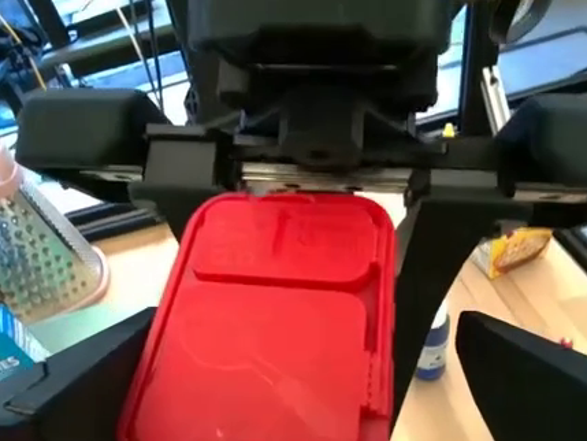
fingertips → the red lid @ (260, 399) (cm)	3.3
